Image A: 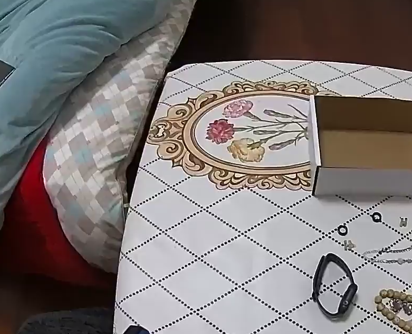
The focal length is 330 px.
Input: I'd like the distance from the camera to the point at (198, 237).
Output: The point at (198, 237) sits about 40.6 centimeters away.
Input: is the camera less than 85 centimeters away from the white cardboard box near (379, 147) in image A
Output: Yes.
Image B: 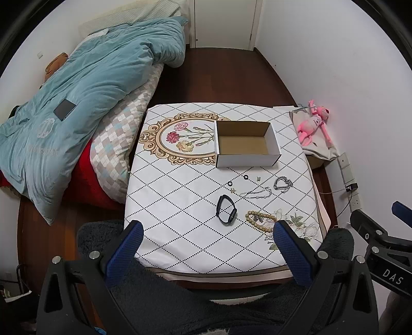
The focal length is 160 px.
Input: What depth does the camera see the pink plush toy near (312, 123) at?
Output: Depth: 78.8 centimeters.
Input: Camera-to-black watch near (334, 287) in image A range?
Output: It's about 33.5 centimeters away.
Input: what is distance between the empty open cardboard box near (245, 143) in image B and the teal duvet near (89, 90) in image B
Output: Roughly 56.7 centimeters.
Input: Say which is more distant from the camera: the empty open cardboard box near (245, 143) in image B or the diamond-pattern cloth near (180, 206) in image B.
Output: It's the empty open cardboard box.
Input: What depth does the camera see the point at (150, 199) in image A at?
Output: Depth: 45.2 centimeters.
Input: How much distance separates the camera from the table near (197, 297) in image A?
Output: Depth: 36.4 centimeters.
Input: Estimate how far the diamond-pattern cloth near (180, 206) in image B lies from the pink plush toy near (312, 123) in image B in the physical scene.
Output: My estimate is 91.7 centimeters.
